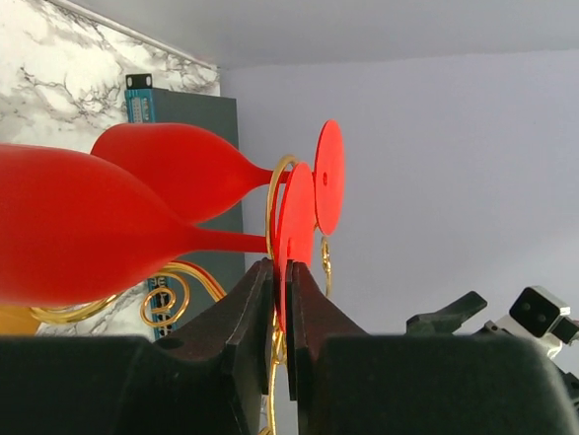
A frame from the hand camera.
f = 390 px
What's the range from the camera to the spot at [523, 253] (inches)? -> 28.9
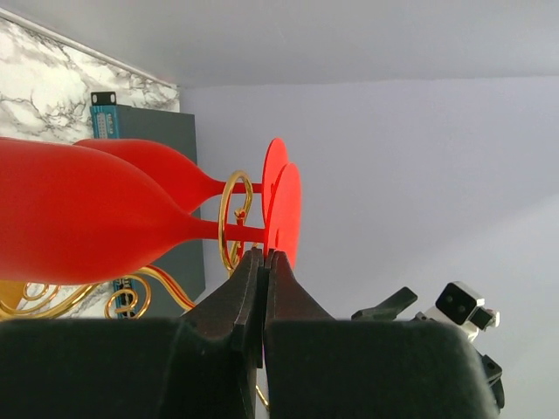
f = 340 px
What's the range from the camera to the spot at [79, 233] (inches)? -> 4.7
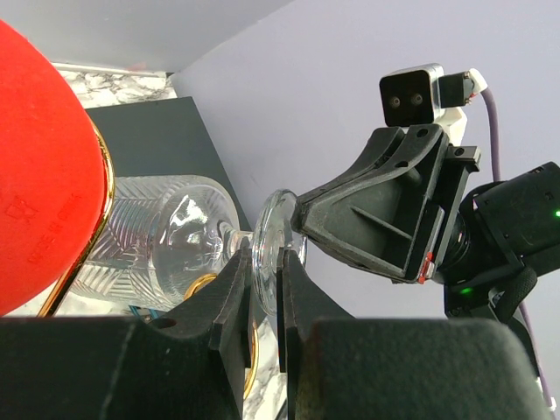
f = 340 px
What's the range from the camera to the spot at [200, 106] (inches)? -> 27.5
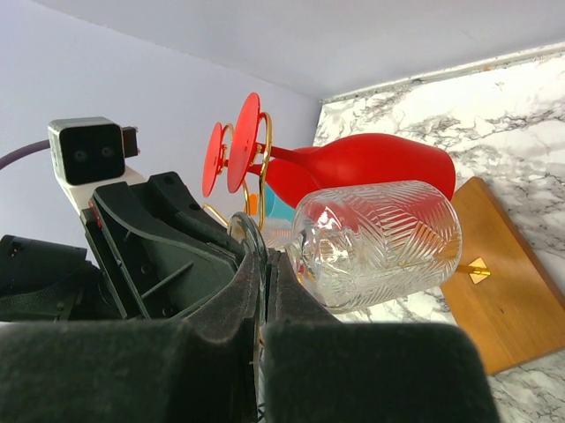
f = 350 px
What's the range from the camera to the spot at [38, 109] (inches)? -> 27.6
